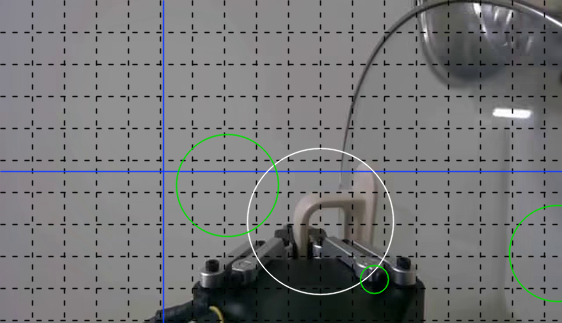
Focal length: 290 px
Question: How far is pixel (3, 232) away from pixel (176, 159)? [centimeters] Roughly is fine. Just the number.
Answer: 48

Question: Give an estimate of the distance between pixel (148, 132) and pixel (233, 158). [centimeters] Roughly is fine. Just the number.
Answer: 19

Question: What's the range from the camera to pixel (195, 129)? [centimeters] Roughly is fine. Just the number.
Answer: 60

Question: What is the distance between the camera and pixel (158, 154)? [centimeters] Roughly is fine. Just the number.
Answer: 62

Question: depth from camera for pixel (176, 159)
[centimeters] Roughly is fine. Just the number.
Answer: 61

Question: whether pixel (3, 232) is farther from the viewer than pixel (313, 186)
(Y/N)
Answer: Y

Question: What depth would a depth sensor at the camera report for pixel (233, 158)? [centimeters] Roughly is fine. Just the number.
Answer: 60

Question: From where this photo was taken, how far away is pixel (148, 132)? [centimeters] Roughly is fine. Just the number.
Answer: 61

